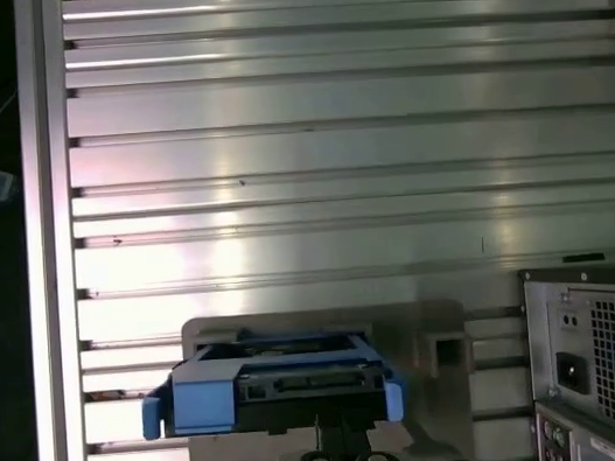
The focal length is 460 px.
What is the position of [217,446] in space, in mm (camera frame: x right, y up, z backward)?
(-67, -161, -337)

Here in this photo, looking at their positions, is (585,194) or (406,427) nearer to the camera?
(406,427)

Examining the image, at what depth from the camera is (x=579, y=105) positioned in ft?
1.232

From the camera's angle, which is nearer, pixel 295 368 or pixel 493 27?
pixel 295 368

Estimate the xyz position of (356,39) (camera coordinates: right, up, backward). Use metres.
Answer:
(0.040, 0.154, -0.378)

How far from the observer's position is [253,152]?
1.213ft

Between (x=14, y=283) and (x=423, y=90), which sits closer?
(x=423, y=90)

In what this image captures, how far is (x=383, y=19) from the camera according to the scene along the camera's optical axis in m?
0.380

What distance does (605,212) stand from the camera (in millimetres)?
367

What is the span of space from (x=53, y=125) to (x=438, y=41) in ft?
1.030

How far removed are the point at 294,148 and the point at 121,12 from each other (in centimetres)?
17.8

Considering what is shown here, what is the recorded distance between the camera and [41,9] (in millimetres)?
381

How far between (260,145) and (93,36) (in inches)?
6.31

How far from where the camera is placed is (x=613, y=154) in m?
0.372

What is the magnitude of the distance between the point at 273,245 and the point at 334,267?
0.166ft

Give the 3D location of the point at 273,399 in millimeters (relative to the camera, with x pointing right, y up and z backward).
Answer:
(-15, -75, -202)

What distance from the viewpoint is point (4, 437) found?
1.132 m

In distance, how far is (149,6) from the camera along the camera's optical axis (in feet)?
1.243

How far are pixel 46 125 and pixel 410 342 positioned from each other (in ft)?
1.095

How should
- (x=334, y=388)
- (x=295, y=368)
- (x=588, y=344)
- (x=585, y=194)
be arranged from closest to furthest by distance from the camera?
(x=334, y=388) < (x=295, y=368) < (x=588, y=344) < (x=585, y=194)

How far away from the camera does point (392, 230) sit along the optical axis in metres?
0.365

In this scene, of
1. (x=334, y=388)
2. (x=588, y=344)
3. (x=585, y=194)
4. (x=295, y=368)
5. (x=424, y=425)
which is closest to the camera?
(x=334, y=388)

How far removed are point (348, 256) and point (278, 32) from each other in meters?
0.188
